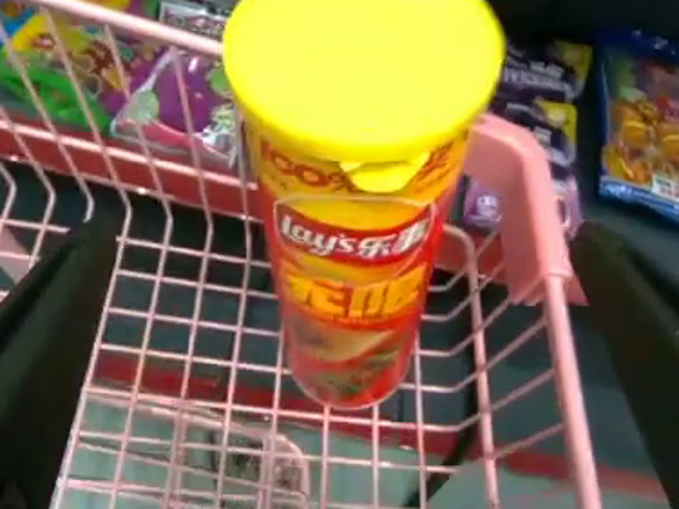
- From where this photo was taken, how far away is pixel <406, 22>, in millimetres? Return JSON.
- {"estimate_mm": 149}
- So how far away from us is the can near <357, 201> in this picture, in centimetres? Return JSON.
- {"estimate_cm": 15.1}
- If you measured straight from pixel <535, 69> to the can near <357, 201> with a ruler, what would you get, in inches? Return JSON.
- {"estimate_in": 20.5}
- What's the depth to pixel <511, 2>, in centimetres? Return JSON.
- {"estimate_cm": 63.2}
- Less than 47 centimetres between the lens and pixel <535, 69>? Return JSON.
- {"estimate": false}
